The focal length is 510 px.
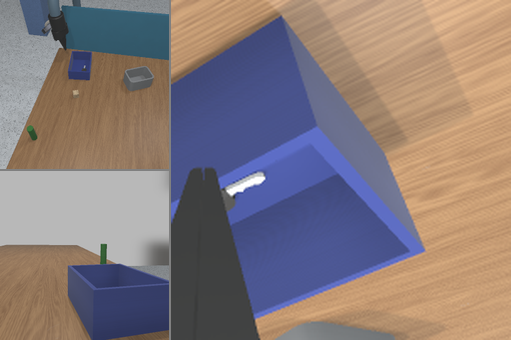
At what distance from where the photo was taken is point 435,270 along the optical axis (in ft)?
1.401

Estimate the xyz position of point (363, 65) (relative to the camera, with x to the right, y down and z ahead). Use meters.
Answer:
(0.009, -0.047, 0.231)

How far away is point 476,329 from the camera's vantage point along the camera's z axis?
567 mm

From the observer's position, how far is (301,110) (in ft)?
0.554

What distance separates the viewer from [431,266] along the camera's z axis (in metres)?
0.420

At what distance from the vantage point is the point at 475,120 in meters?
0.285

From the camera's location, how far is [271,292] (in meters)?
0.268

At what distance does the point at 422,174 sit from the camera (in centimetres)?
31.3

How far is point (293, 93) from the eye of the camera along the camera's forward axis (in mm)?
174

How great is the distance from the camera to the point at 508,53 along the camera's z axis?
0.823 ft
